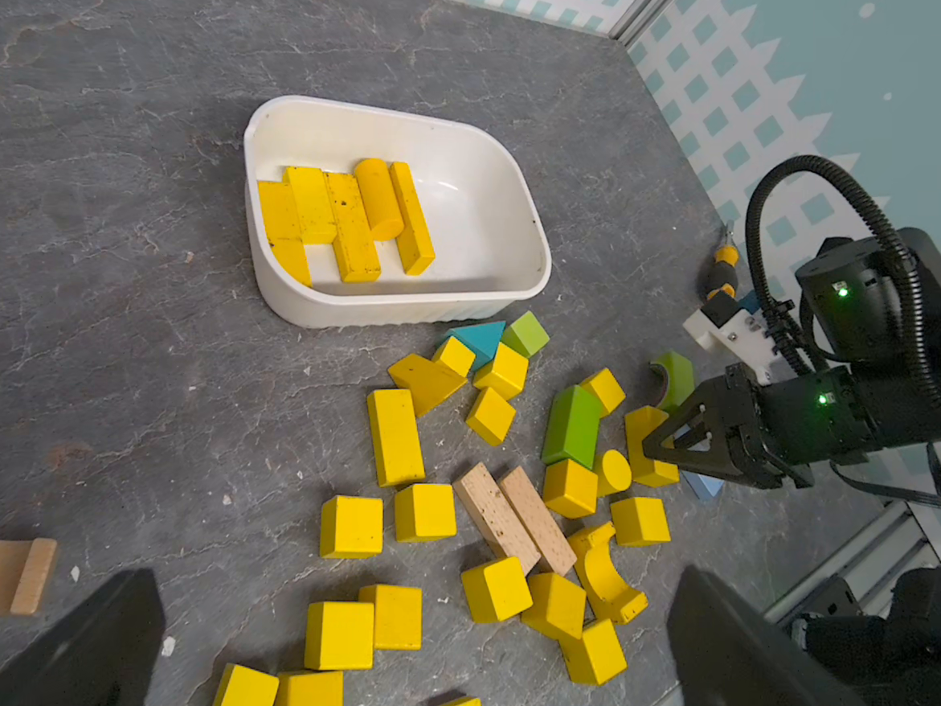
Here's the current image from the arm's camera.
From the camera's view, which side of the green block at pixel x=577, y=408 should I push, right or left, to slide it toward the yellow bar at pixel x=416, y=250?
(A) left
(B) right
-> B
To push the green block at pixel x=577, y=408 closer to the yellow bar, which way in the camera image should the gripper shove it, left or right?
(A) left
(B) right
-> A
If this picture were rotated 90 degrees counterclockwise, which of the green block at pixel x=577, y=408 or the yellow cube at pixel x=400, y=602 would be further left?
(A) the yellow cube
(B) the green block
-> B
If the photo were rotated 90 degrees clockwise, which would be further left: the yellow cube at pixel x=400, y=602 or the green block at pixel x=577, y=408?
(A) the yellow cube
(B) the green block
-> A
